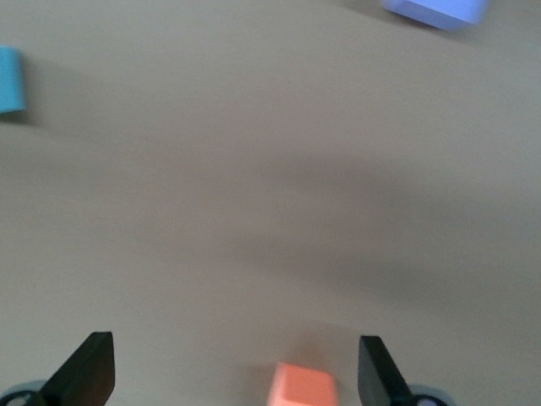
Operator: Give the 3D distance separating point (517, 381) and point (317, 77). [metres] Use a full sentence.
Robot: distance from point (517, 381) to point (317, 77) is roughly 0.422 meters
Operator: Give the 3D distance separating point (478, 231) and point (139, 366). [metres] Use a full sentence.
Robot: distance from point (478, 231) to point (139, 366) is roughly 0.417 meters
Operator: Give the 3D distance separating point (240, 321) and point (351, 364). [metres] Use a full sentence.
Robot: distance from point (240, 321) to point (351, 364) is roughly 0.140 meters
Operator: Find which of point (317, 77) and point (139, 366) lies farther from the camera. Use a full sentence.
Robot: Comparing point (317, 77) with point (139, 366), the object at greater depth is point (139, 366).
